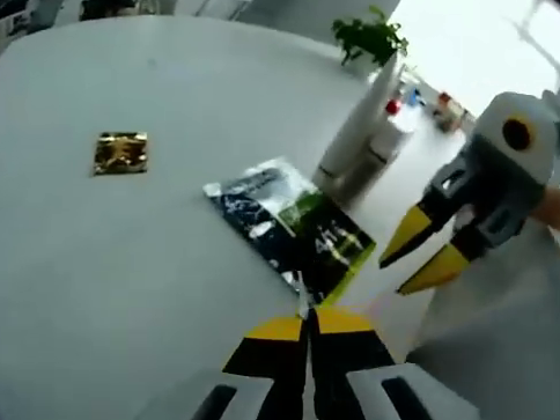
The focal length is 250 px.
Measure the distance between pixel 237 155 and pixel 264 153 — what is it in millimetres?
38

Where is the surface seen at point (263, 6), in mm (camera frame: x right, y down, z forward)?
(-282, -2582, 2339)

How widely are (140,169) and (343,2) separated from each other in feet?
9.28

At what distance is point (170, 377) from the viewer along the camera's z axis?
0.397 ft

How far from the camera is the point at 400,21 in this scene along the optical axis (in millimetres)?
1630

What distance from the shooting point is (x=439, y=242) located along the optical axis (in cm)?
32.1

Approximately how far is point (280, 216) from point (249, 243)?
45 millimetres

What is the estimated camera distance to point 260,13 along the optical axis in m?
2.41

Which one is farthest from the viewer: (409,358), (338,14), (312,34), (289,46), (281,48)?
(312,34)

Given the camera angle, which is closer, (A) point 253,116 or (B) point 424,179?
(A) point 253,116

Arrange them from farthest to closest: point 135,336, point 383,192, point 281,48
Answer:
point 281,48
point 383,192
point 135,336

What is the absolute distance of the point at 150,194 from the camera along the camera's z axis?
8.07 inches

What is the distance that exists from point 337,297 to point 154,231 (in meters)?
0.17

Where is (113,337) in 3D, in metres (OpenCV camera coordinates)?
(-0.114, 0.087, 0.121)

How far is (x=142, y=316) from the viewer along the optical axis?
0.14 m

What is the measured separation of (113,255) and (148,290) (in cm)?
4.1

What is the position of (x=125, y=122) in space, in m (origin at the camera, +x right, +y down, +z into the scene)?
(-0.196, -0.105, 0.248)

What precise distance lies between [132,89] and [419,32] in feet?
8.15

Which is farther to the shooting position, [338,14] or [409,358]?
[338,14]

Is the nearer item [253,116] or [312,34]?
[253,116]

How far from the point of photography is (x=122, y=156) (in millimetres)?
216

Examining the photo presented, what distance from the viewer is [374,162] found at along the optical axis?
0.778 ft

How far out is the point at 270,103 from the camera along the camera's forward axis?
40.6 centimetres
